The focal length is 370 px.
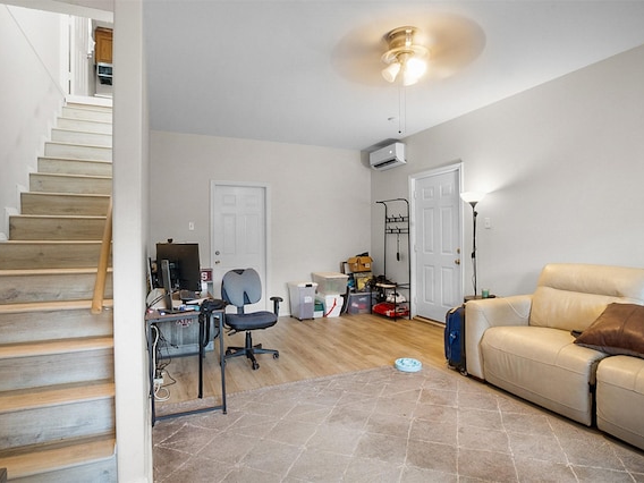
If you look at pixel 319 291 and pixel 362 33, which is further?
pixel 319 291

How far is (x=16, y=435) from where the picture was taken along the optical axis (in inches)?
69.0

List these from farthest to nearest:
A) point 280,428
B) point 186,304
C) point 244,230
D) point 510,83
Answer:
point 244,230 → point 510,83 → point 186,304 → point 280,428

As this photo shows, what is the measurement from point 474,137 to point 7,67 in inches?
174

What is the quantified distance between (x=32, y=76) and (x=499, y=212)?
466 cm

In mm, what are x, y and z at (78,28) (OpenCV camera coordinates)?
(-3423, -2990, 5115)

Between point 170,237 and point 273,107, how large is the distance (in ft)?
7.50

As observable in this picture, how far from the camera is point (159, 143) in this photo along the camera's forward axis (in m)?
4.96

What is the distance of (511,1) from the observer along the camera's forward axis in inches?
92.3

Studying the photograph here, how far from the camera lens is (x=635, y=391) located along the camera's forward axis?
203 cm

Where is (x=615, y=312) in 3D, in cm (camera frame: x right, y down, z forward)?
(190, 46, 243)

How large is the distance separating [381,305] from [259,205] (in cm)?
239

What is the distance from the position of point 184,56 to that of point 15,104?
1309 mm

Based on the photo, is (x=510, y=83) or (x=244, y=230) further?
(x=244, y=230)

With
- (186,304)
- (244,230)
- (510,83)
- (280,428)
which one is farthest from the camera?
(244,230)

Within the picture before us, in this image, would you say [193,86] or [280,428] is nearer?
[280,428]

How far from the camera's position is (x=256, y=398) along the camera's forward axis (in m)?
2.71

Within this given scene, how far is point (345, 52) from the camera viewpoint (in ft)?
9.71

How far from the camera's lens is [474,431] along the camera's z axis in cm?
227

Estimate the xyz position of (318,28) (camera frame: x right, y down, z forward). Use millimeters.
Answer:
(-30, -1513, 2621)

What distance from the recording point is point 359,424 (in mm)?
2349

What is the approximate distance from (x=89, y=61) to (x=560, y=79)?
636 cm

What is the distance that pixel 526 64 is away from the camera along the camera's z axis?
3184 mm
